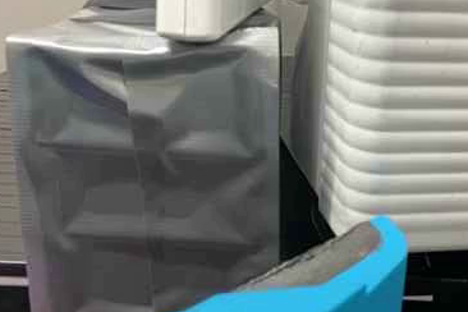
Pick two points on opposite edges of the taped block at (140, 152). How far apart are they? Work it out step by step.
Actual span ≈ 9.8 cm
Edges: (17, 152), (279, 152)
Apparent span = 279 − 17 = 262 px
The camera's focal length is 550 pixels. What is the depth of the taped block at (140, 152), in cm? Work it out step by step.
Depth = focal length × actual span / apparent span = 550 × 9.8 / 262 = 20.6 cm
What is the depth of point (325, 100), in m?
0.202
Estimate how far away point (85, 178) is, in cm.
21.2
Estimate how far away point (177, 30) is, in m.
0.177
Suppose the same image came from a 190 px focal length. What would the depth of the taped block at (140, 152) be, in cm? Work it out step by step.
Depth = focal length × actual span / apparent span = 190 × 9.8 / 262 = 7.1 cm
